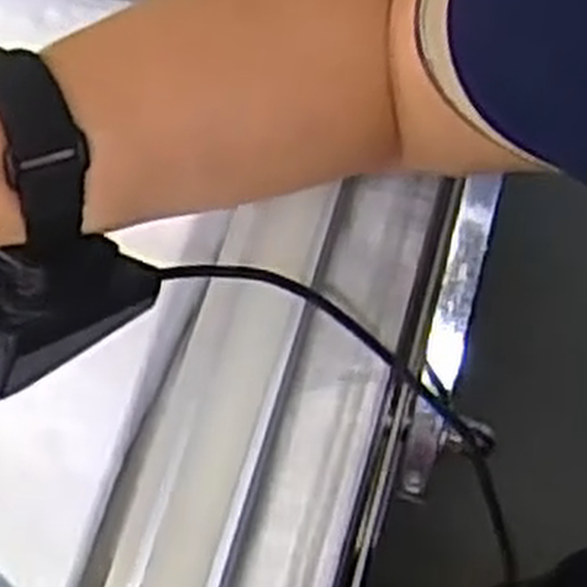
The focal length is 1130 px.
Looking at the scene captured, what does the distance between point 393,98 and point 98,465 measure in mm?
186

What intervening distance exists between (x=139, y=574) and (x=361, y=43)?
0.693 ft

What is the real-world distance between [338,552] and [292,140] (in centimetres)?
17.1

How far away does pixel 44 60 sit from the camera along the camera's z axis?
14.05 inches

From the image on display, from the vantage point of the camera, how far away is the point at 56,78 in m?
0.35

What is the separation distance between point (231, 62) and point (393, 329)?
0.16 m

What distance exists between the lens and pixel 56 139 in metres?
0.35

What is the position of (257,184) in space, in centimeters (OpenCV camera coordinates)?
(-1.3, -3.9, 40.6)

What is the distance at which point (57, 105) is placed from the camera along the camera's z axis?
34.8 centimetres

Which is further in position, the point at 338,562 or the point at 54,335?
the point at 338,562

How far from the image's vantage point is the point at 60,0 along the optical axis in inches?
21.13

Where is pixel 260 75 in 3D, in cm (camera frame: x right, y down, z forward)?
(-1.1, -7.2, 37.0)

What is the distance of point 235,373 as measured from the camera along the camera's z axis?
0.45 m

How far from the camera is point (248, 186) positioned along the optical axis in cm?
40.5

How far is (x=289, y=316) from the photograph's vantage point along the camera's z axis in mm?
455

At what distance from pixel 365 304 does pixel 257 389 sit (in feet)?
0.23

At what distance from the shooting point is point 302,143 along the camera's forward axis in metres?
0.40

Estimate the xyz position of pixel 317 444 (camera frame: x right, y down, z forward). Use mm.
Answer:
(10, 62, 476)

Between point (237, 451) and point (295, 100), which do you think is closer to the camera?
point (295, 100)

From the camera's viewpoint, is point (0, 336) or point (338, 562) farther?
point (338, 562)

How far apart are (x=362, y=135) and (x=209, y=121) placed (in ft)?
0.20
